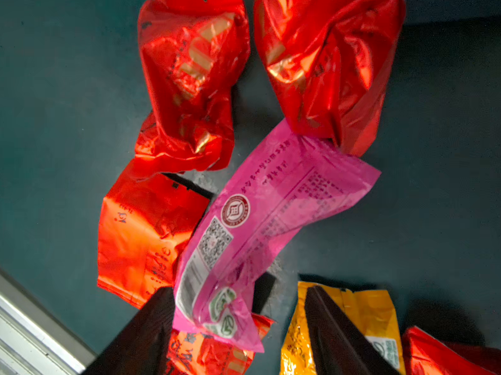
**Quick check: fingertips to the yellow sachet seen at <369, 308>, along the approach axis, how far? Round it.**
2 cm

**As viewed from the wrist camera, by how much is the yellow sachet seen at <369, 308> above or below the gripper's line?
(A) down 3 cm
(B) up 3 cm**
(A)

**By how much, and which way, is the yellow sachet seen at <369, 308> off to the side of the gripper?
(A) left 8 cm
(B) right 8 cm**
(B)

